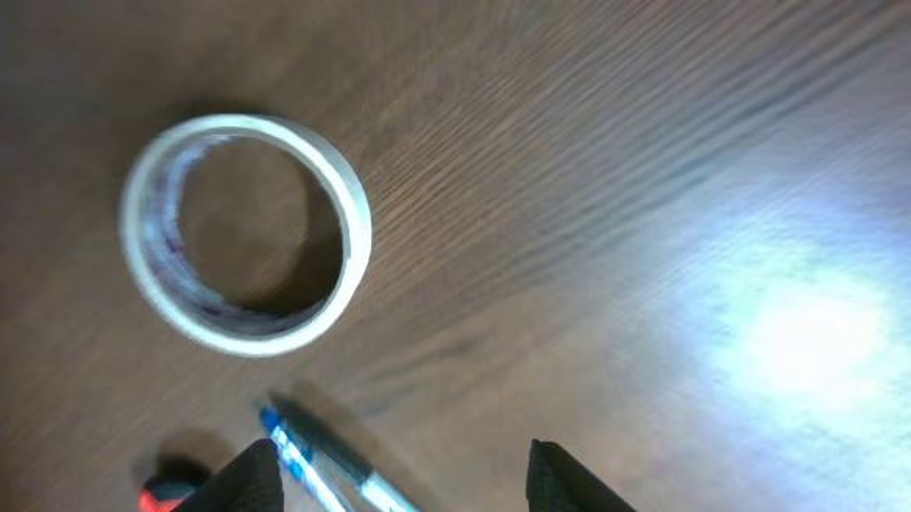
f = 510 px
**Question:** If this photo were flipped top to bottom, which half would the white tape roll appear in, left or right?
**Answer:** left

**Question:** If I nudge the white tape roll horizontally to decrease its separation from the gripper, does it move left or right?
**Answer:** right

